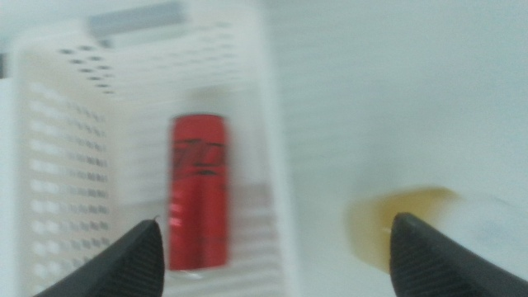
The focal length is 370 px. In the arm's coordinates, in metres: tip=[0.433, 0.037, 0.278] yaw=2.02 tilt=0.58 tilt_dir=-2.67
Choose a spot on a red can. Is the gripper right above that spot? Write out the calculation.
Red can: pixel (199, 181)
Where the gripper would land: (278, 229)
Offset right in the picture: about -0.065 m
Offset up in the picture: about 0.044 m
Picture right, in the arm's axes = (cos(yaw), sin(yaw)) = (cos(2.02), sin(2.02)) = (-0.434, 0.901)
Picture up, in the arm's axes = (-sin(yaw), cos(yaw)) = (-0.901, -0.434)
Move = offset right * picture right + offset up * picture up = -0.065 * (-0.434, 0.901) + 0.044 * (-0.901, -0.434) = (-0.011, -0.078) m
Goal = tip + move = (0.433, 0.037) + (-0.011, -0.078) = (0.422, -0.041) m
Length of the move = sqrt((-0.011)^2 + (-0.078)^2) = 0.079 m
Lined up (within 0.02 m)? 0.079 >= 0.02, so no
